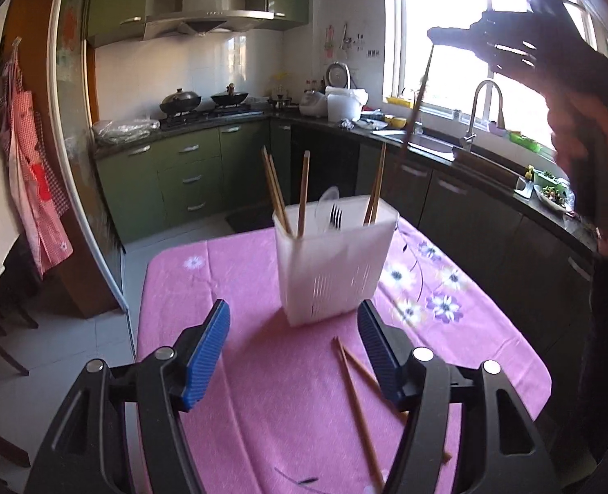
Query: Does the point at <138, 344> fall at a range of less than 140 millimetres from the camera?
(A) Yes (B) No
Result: (B)
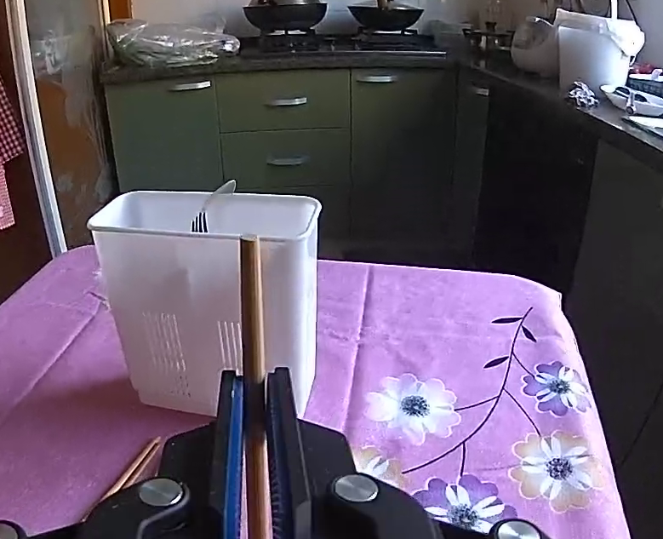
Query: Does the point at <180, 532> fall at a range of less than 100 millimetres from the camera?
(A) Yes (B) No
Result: (A)
